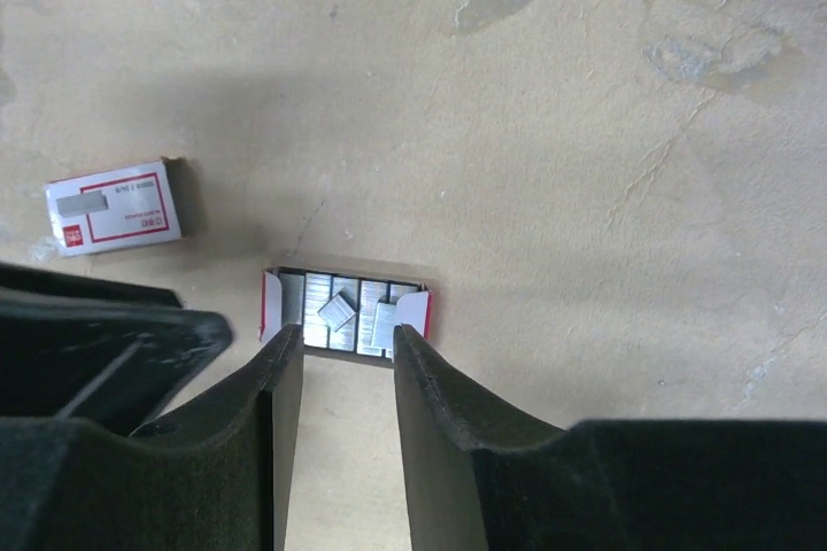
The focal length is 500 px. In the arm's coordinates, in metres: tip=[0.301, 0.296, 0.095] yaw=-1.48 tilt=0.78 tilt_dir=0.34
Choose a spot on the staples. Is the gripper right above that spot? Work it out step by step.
Staples: pixel (337, 312)
Where the gripper would land: (388, 293)
Gap right in the image: about -0.022 m
Gap up in the image: about -0.009 m
Image right, in the arm's axes = (cos(yaw), sin(yaw)) = (cos(-1.48), sin(-1.48)) = (0.091, -0.996)
Image up, in the arm's axes = (-sin(yaw), cos(yaw)) = (0.996, 0.091)
Move = gap right * image right + gap up * image up = -0.022 * (0.091, -0.996) + (-0.009) * (0.996, 0.091) = (-0.011, 0.021) m
New position = tip + move = (0.301, 0.296) + (-0.011, 0.021) = (0.290, 0.317) m
Distance to move = sqrt((-0.011)^2 + 0.021^2) = 0.024 m
Lined up (within 0.02 m)? 0.024 >= 0.02, so no
